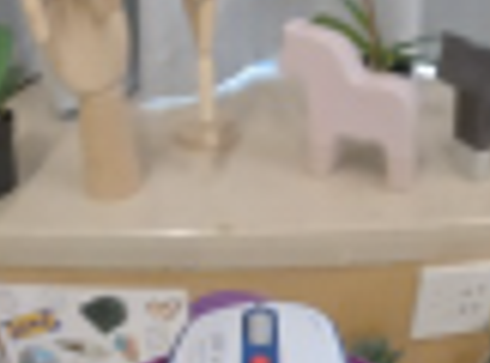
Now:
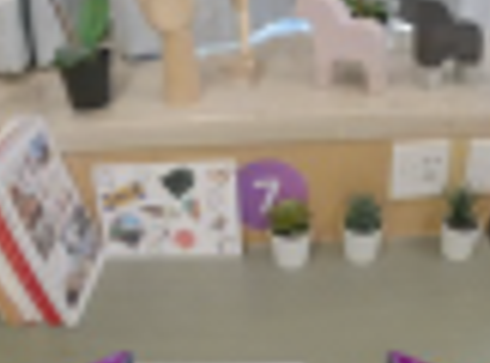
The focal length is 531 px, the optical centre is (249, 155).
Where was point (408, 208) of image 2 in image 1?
[434, 347]
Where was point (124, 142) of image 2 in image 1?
[25, 257]
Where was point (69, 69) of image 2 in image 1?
out of view
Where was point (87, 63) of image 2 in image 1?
out of view
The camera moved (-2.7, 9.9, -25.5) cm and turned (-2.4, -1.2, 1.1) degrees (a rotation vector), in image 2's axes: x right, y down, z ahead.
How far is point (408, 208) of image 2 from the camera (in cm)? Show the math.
Same point in image 1: (434, 347)
Lens distortion: too large to triangulate
Depth by eye ≈ 77.7 cm
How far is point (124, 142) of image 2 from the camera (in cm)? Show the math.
Same point in image 1: (25, 257)
Lens distortion: too large to triangulate
Depth by eye ≈ 73.6 cm
